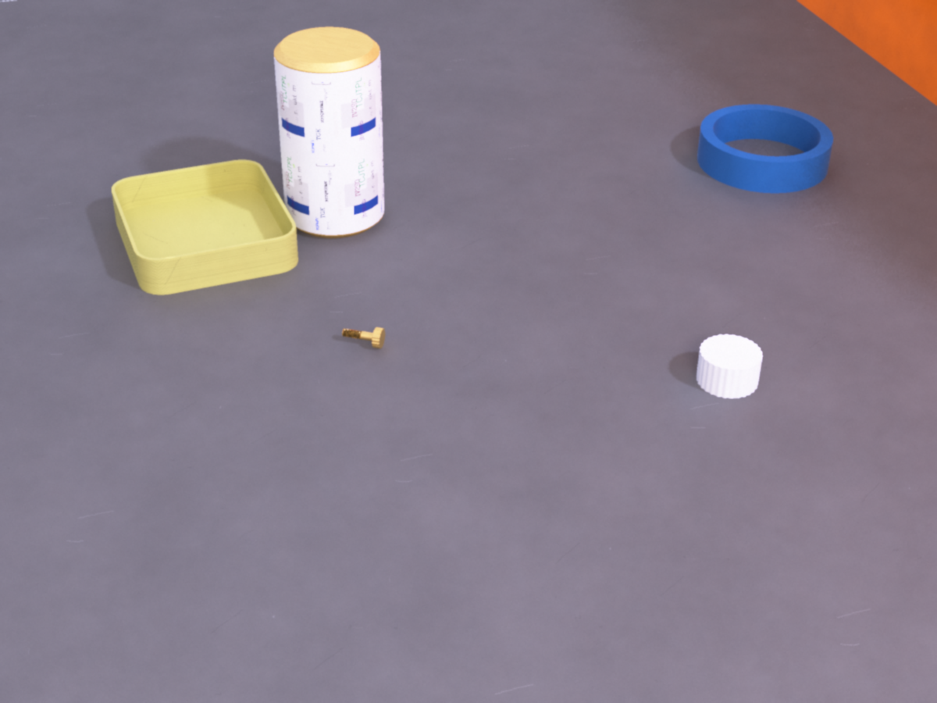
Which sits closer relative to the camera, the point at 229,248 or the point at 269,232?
the point at 229,248

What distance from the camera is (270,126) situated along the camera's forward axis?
3.455 ft

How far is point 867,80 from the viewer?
113.6 cm

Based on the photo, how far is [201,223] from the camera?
92.6cm

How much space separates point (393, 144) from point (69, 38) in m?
0.343

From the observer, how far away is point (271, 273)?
87.9cm

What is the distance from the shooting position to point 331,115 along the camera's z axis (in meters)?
0.864

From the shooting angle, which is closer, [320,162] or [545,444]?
[545,444]

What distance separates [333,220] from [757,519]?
1.162 feet

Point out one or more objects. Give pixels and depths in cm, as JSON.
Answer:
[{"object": "bolt", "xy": [368, 336], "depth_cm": 81.2}, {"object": "cap", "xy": [728, 366], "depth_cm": 77.0}]

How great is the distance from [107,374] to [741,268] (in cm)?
39.7

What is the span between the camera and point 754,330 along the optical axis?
2.741ft

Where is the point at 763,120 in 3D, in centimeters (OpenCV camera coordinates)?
(21.8, -17.1, 103.7)

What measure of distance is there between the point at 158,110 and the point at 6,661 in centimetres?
56.2

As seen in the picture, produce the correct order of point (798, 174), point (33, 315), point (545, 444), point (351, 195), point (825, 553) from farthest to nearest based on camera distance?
point (798, 174) > point (351, 195) > point (33, 315) > point (545, 444) > point (825, 553)

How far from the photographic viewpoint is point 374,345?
0.810 m

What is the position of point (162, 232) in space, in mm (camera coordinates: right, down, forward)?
(-200, -78, 916)

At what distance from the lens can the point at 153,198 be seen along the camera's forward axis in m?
0.944
